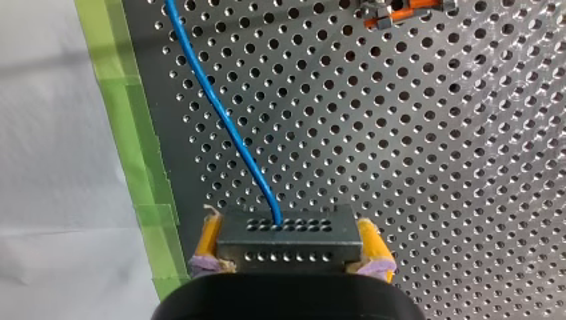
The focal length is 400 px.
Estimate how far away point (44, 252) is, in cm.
45.9
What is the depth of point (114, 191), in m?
0.405
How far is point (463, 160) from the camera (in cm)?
35.6
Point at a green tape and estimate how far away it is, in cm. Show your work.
Location: (126, 134)
Edges: (117, 149), (156, 138)
Size in the image = sqrt((156 - 117)^2 + (149 - 138)^2) = 41 px
Physical size ≈ 4.0 cm
Depth = focal length * physical size / size in the image = 400 * 4.0 / 41 = 39.0 cm
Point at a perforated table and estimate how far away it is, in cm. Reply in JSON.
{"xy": [413, 166], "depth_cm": 36.2}
